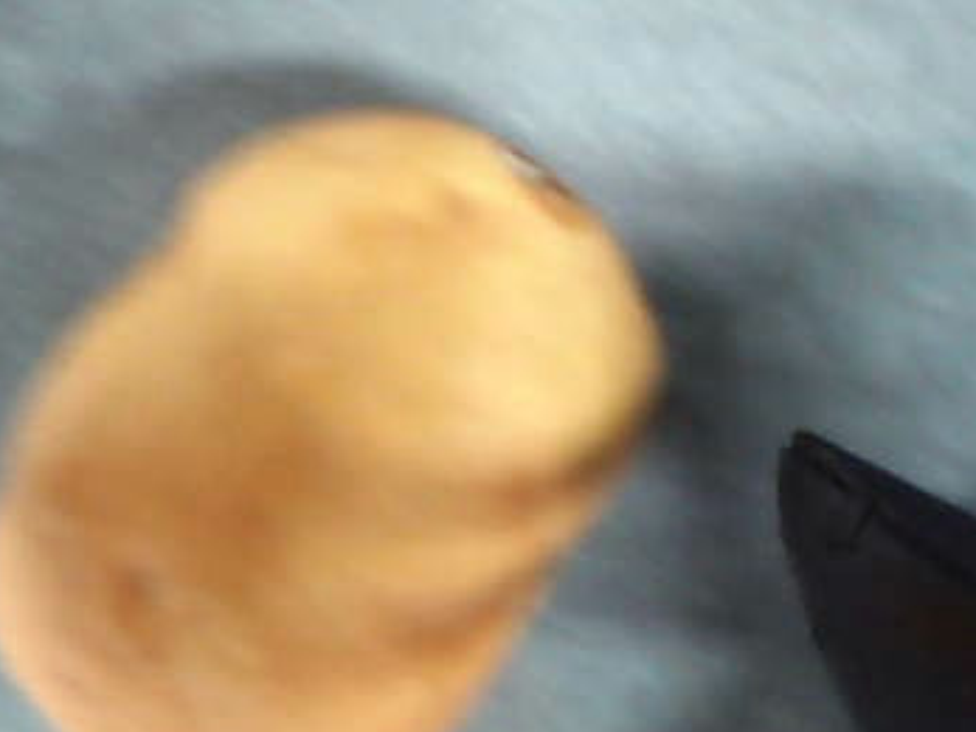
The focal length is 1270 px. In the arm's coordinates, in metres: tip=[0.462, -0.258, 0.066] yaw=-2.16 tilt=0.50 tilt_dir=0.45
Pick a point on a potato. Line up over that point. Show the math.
Potato: at (316, 474)
Going straight down, the gripper lands at: (352, 482)
Gap right in the image ≈ -0.003 m
Gap up in the image ≈ 0.001 m
Image right, in the arm's axes = (cos(yaw), sin(yaw)) = (cos(-2.16), sin(-2.16)) = (-0.556, -0.831)
Image up, in the arm's axes = (-sin(yaw), cos(yaw)) = (0.831, -0.556)
Move = gap right · image right + gap up · image up = -0.003 · (-0.556, -0.831) + 0.001 · (0.831, -0.556) = (0.002, 0.002) m
New position = tip + move = (0.462, -0.258) + (0.002, 0.002) = (0.464, -0.256) m
Distance to move = √(0.002² + 0.002²) = 0.003 m
Lined up before moving (within 0.02 m)? 0.003 < 0.02, so yes
